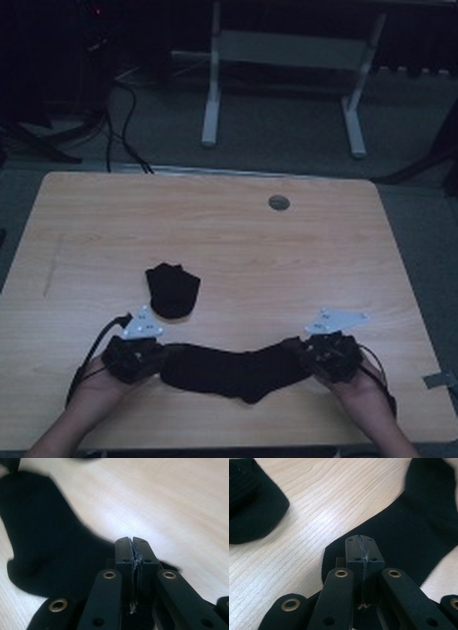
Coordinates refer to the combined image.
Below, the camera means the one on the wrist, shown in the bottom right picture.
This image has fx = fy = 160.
What is the distance between the sock near [414, 537] and the surface at [305, 592], measured point to point, in metres? Return JSON. Answer: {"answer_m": 0.123}
How far does the sock near [414, 537] lie from the point of view of this shot, in metres? Return JSON. Answer: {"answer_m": 0.165}
From the camera's point of view, is the surface at [367, 617] more than 0.045 meters away? Return JSON. Answer: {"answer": true}
What's the as-the-crow-flies distance from the surface at [272, 528] to the surface at [446, 470], in metres? Return JSON. Answer: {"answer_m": 0.253}
Where along the depth axis is the surface at [242, 539], counting from the camera, in metres? Return JSON. Answer: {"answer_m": 0.129}
How far from the camera would you say the surface at [305, 592] is, in metres? Return JSON. Answer: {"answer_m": 0.121}
Along the viewing direction, how far away is the surface at [398, 548], in metres? Return JSON. Answer: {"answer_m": 0.155}
how far between the surface at [398, 548] and the surface at [253, 590]
(in metres) Return JSON. Answer: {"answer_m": 0.132}
